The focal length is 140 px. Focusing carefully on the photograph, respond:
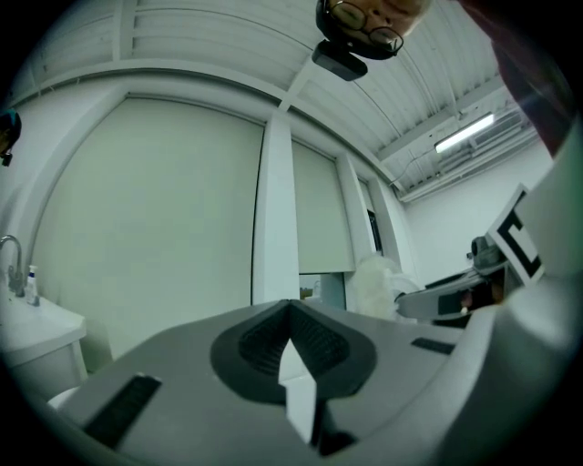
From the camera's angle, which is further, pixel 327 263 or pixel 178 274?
pixel 327 263

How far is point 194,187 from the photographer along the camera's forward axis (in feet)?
3.02

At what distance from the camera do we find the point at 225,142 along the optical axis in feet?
3.68

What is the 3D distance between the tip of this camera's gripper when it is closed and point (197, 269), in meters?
0.99

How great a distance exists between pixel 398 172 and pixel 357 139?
50.88 inches

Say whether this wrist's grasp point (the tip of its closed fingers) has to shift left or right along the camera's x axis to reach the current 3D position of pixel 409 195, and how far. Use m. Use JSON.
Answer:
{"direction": "right", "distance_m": 2.500}

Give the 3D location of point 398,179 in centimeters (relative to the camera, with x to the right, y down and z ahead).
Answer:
(223.6, -114.0, 238.2)

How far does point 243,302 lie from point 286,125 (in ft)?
5.90

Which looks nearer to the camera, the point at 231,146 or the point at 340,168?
the point at 231,146

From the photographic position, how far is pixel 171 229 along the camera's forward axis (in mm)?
779

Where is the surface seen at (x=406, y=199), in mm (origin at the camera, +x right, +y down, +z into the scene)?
(2556, -757, 2524)

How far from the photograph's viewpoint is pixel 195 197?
2.989ft

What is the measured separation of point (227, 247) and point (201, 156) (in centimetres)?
86.1

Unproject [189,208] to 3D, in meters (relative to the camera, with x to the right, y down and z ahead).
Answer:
(-0.777, -0.183, 0.874)

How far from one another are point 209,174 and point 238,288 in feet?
3.10

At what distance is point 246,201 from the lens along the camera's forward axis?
3.562 feet

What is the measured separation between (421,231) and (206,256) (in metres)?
3.78

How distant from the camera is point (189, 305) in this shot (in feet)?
2.37

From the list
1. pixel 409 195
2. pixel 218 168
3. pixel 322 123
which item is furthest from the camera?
pixel 409 195

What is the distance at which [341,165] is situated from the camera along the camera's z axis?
198.4 centimetres

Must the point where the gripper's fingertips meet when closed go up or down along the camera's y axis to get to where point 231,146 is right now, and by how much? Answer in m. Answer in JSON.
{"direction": "up", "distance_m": 0.912}

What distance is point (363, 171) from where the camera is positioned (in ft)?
7.42

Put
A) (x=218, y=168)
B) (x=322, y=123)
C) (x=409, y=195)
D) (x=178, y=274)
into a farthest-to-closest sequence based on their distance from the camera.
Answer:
(x=409, y=195)
(x=322, y=123)
(x=218, y=168)
(x=178, y=274)

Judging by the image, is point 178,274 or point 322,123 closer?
point 178,274

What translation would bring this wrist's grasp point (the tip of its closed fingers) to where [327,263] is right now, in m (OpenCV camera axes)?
(0.375, 0.284, 1.375)

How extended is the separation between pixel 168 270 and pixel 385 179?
11.982 ft

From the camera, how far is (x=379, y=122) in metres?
1.35
